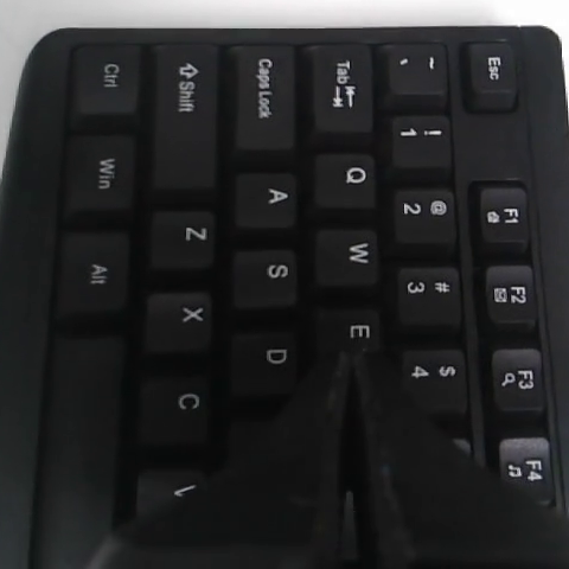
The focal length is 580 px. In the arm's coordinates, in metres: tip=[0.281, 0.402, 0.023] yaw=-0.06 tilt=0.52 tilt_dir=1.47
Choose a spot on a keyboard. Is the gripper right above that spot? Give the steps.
Keyboard: at (237, 206)
Where the gripper would land: (348, 421)
Gap right in the picture ~ -0.027 m
Gap up in the picture ~ 0.047 m
Picture right, in the arm's axes = (cos(yaw), sin(yaw)) = (cos(-0.06), sin(-0.06)) = (0.998, -0.060)
Picture up, in the arm's axes = (-sin(yaw), cos(yaw)) = (0.060, 0.998)
Move = gap right * picture right + gap up * picture up = -0.027 * (0.998, -0.060) + 0.047 * (0.060, 0.998) = (-0.024, 0.049) m
Target = tip + move = (0.281, 0.402) + (-0.024, 0.049) = (0.257, 0.451) m
Length of the move = sqrt((-0.024)**2 + 0.049**2) = 0.055 m
Lined up (within 0.02 m)? 0.055 >= 0.02, so no
